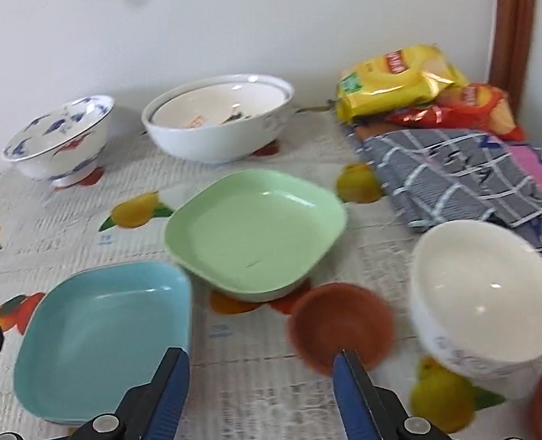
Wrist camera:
- Now determine: the small brown bowl or the point at (x=369, y=222), which is farther from the camera?
- the point at (x=369, y=222)
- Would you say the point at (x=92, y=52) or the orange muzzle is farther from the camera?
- not in view
- Give the pixel coordinates of a green square dish.
- (x=255, y=233)
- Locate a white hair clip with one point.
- not visible
- What's the depth of the white bowl at (x=489, y=296) in this frame? Round it. Say it as you would aloud.
- twenty-three centimetres
